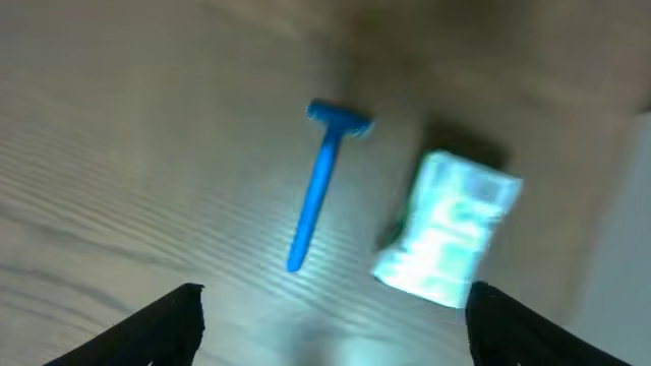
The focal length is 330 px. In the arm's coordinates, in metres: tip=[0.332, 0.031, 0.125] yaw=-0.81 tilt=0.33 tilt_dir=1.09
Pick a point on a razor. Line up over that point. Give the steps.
Razor: pixel (326, 183)
Spot straight below the gripper: (346, 204)
Offset right in the picture ≈ -0.014 m
Offset up in the picture ≈ 0.015 m
Picture right, in the arm's axes = (cos(yaw), sin(yaw)) = (cos(-0.81), sin(-0.81)) = (0.689, -0.724)
Picture up, in the arm's axes = (-sin(yaw), cos(yaw)) = (0.724, 0.689)
Move = offset right × picture right + offset up × picture up = -0.014 × (0.689, -0.724) + 0.015 × (0.724, 0.689) = (0.001, 0.020) m
New position = tip + move = (0.332, 0.031) + (0.001, 0.020) = (0.333, 0.051) m
Length of the move = √(0.001² + 0.020²) = 0.02002 m
Lined up before the move (within 0.02 m)? 0.02002 ≥ 0.02, so no
